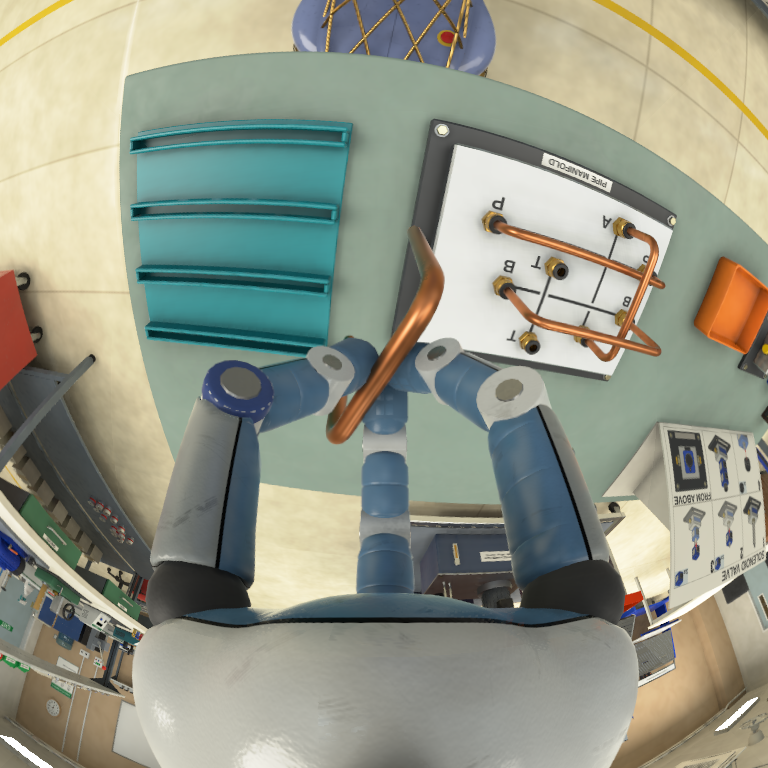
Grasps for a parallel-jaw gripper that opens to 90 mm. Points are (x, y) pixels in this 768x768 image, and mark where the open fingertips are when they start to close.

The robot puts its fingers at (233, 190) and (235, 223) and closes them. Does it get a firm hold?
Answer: Yes

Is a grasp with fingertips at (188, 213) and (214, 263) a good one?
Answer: No

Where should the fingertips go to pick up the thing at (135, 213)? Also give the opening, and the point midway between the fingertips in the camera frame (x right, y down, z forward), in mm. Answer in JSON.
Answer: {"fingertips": [[226, 186], [226, 227]], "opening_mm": 40, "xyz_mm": [-147, -165, 273]}

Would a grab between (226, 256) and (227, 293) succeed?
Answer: Yes

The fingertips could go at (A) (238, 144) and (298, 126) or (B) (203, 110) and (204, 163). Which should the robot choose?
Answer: B

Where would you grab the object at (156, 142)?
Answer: [[230, 155], [234, 115]]

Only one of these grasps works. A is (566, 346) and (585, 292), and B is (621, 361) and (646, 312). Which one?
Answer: A

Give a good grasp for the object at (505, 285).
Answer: [[568, 348], [592, 292]]

